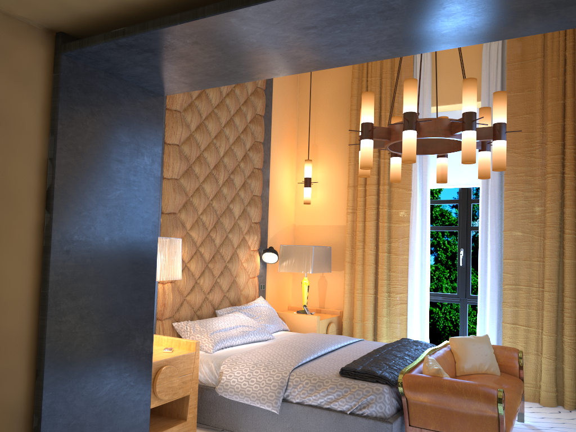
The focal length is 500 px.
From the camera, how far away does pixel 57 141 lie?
195 cm

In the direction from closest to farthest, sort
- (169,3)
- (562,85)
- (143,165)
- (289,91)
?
(169,3) < (143,165) < (562,85) < (289,91)

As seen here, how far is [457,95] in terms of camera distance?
537 cm

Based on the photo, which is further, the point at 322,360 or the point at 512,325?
the point at 512,325

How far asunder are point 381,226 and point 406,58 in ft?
6.15

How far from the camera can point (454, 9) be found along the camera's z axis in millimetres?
1513

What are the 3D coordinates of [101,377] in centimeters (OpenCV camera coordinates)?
(-80, 65, 214)

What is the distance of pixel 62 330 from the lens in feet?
6.49

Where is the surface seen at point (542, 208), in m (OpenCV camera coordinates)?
(2.44, -0.17, 4.79)

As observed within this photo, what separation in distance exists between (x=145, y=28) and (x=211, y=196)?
2.96m

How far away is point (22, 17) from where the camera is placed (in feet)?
6.08

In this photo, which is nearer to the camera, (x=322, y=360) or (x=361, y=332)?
(x=322, y=360)

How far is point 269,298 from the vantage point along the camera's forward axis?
575 cm

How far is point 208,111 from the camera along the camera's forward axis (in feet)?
15.2

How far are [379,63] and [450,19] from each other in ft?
14.0

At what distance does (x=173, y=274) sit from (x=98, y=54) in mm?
1840

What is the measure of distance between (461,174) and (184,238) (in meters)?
3.13

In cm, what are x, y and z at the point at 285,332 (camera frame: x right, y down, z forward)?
(-3, 108, 509)

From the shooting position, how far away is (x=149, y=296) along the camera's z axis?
239 cm

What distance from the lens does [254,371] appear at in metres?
3.54

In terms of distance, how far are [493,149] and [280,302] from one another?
3324 mm

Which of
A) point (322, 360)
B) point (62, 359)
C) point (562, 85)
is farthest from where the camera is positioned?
point (562, 85)
